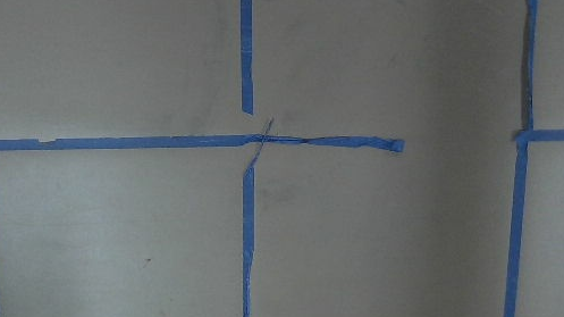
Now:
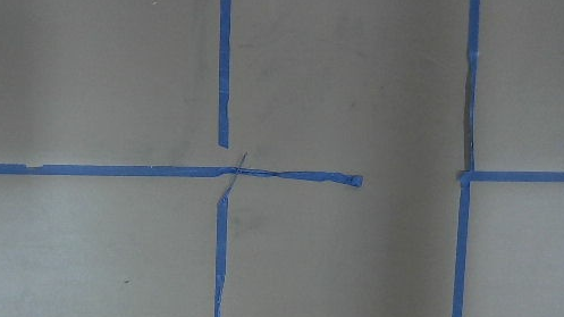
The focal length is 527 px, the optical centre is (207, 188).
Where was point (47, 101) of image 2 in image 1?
[56, 70]
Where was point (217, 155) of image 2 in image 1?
[241, 122]
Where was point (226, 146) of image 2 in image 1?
[250, 111]
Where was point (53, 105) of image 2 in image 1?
[63, 74]
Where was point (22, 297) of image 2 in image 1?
[42, 277]
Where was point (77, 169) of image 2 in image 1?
[92, 143]
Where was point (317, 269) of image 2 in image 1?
[353, 243]
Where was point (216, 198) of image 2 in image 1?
[241, 169]
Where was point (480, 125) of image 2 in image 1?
[540, 77]
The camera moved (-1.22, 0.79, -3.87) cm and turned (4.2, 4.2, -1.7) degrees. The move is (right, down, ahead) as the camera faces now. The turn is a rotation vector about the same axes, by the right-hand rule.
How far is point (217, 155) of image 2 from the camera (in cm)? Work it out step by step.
Match in image 1: (241, 122)
Lens distortion: small
Without the rotation = (241, 122) rotated by (-4.2, -4.2, 1.7) degrees = (204, 162)
Shift in x = 204 - 217 = -13 px
Pixels from centre = 204 - 207 = -3 px
Depth = (focal length * move right - pixels from centre * move ahead) / shift = (527 * (-1.22) - (-3) * (-3.87)) / (-13) = (-642.94 - 11.61) / (-13) = -654.55 / (-13) = 50.3 cm
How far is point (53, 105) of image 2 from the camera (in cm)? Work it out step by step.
Match in image 1: (63, 74)
Lens distortion: small
Without the rotation = (63, 74) rotated by (-4.2, -4.2, 1.7) degrees = (26, 107)
Shift in x = 26 - 53 = -27 px
Pixels from centre = 26 - 207 = -181 px
Depth = (focal length * move right - pixels from centre * move ahead) / shift = (527 * (-1.22) - (-181) * (-3.87)) / (-27) = (-642.94 - 700.47) / (-27) = -1343.41 / (-27) = 49.8 cm
